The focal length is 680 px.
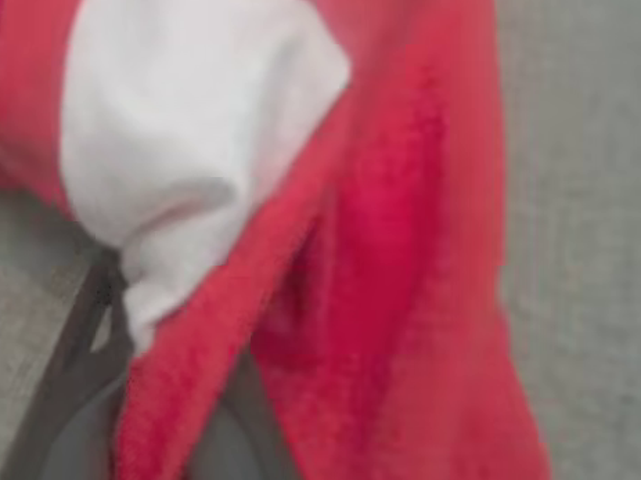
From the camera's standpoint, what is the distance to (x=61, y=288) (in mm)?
127

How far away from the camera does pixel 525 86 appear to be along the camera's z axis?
0.538 feet

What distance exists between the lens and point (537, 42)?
17.2 cm

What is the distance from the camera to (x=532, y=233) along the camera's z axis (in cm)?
14.4

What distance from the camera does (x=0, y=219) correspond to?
0.439 ft

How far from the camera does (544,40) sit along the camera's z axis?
17.3 centimetres

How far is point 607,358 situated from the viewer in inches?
5.23

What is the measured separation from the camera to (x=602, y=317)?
0.14 metres

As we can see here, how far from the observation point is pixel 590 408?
12.8cm
